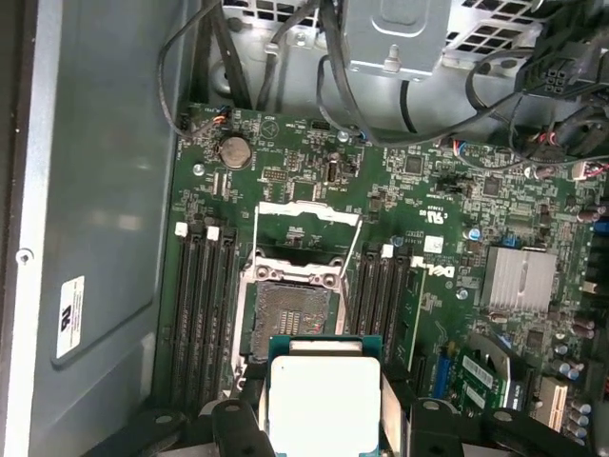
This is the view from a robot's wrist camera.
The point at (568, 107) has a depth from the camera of 26.4 cm.
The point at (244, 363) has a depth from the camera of 26.5 cm.
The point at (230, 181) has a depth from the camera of 25.9 cm.
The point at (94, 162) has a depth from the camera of 15.5 cm.
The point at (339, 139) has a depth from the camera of 26.0 cm.
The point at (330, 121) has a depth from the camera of 21.0 cm.
